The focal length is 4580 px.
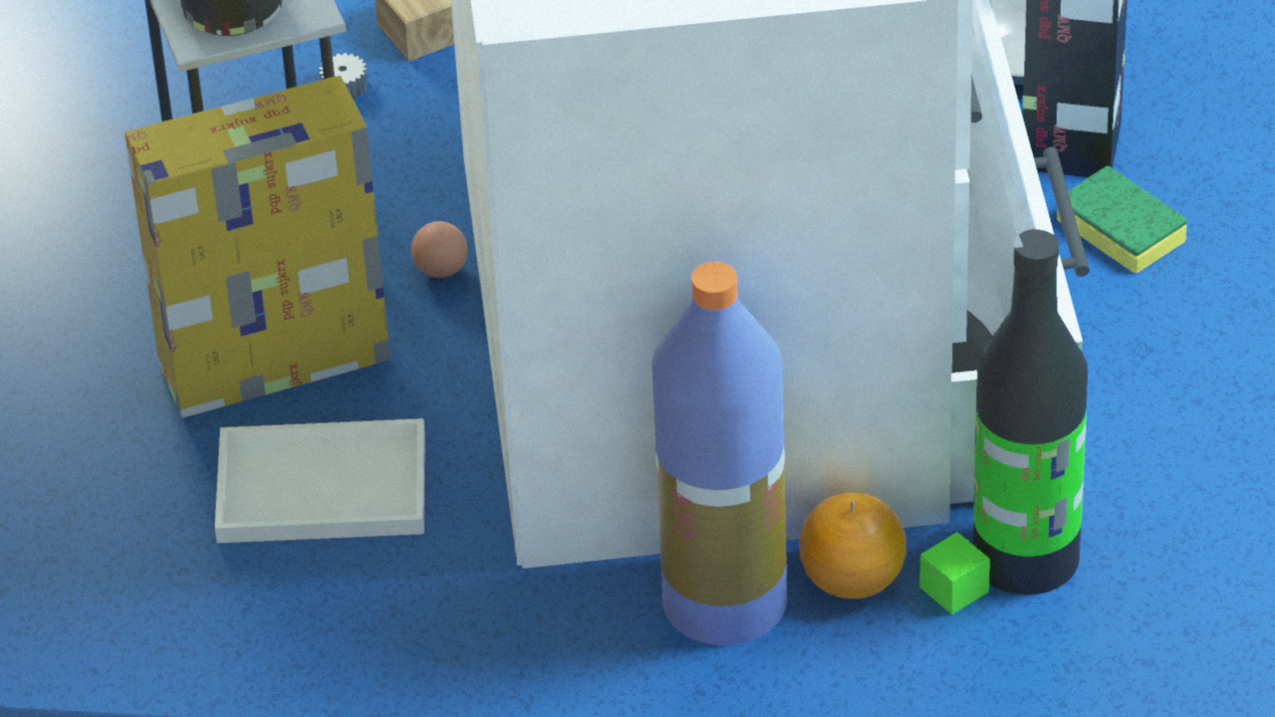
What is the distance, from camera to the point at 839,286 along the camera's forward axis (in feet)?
10.236

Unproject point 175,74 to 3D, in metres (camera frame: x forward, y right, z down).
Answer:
(3.685, -0.371, -0.229)

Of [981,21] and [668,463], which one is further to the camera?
[981,21]

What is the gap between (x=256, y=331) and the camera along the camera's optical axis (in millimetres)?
3366

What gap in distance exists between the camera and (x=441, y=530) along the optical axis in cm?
330.5

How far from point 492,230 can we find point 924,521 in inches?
17.05

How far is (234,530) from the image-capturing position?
3295mm

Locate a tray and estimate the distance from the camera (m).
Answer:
[321, 481], 3.341 m

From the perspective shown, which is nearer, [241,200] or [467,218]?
[241,200]

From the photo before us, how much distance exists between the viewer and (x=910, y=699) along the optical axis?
10.403ft

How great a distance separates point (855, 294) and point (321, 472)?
17.99 inches

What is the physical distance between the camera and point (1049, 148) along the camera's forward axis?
135.74 inches

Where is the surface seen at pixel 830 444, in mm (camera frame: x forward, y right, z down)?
(3224, 136, 61)

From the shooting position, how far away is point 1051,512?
3184 millimetres

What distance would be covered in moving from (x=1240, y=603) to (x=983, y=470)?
0.697 feet

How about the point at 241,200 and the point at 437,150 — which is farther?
the point at 437,150

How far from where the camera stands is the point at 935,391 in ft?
10.499

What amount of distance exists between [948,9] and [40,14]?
1045 millimetres
